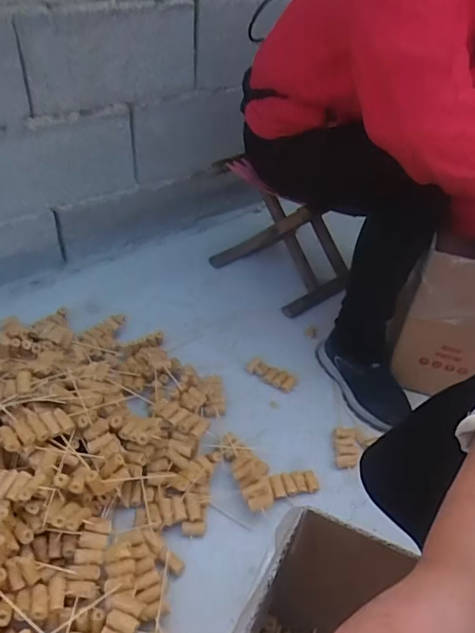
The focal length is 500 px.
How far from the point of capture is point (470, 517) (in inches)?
11.32

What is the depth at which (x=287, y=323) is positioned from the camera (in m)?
1.16

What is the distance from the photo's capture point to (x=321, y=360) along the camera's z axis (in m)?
1.09

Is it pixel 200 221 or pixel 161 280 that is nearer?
pixel 161 280

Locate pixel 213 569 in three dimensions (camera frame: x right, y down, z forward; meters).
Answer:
(-0.035, 0.368, 0.735)

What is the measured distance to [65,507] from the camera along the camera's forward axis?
69.9cm

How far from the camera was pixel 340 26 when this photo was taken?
0.61 meters

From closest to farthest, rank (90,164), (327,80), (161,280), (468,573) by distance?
(468,573), (327,80), (90,164), (161,280)

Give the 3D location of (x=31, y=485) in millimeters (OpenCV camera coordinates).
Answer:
(-276, 226, 675)

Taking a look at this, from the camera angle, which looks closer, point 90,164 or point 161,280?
point 90,164

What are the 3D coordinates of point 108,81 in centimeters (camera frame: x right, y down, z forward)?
(-28.0, -51.0, 109.6)

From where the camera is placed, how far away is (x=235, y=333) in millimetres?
1090

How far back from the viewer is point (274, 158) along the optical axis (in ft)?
3.49

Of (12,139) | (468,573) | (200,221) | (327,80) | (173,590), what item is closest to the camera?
(468,573)

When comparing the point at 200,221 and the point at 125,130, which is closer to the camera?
the point at 125,130

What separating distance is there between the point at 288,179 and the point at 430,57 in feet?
1.48

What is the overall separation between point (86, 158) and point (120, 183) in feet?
0.39

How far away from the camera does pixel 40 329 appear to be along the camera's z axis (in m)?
1.05

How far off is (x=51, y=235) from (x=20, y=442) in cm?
65.3

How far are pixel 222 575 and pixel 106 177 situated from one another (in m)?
0.92

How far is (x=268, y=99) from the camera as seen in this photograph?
3.166 feet

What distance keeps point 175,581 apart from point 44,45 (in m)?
1.00

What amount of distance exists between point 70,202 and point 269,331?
0.57 meters
